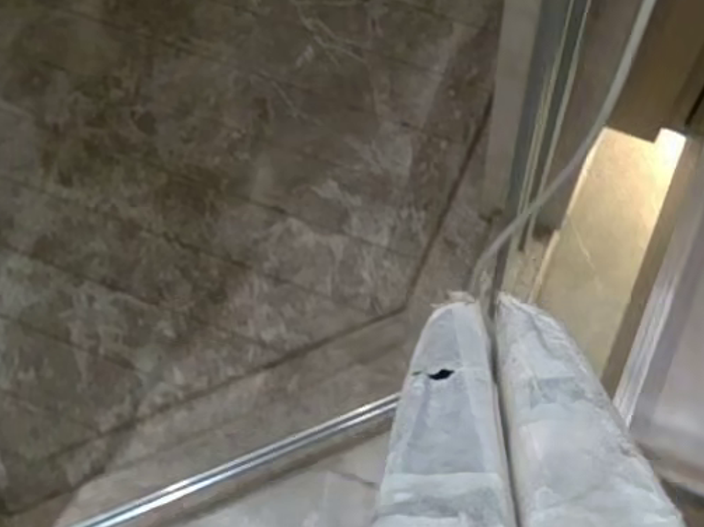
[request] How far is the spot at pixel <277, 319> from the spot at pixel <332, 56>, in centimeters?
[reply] 33.9
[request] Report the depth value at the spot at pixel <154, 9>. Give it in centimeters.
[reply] 117.0
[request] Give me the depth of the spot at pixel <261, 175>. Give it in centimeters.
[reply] 108.2
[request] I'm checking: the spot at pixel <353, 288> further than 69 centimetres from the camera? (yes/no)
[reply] Yes.
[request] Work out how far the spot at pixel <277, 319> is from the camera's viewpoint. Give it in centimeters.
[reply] 101.9
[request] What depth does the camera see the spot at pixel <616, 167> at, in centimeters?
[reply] 108.7
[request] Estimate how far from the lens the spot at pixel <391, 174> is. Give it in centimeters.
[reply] 107.9
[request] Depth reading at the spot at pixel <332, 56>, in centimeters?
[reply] 113.8
